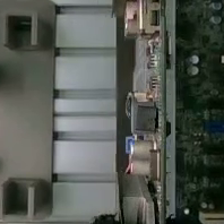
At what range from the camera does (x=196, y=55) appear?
0.398 m

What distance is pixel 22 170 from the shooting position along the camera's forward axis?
0.417 meters

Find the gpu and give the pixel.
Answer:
(141,67)

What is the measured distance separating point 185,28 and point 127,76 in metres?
0.067

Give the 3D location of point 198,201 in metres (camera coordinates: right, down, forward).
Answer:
(0.078, 0.081, 0.403)

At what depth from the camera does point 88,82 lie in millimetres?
419

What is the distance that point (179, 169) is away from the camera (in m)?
0.403

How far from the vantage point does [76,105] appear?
42.0 centimetres

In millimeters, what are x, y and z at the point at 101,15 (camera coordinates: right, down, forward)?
(-10, -91, 417)

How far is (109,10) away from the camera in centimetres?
41.7

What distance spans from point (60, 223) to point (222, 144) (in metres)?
0.168

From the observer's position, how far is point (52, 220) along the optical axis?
423 millimetres

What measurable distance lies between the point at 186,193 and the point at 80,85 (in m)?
0.139

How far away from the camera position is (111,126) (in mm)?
420

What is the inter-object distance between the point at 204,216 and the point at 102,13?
207 mm
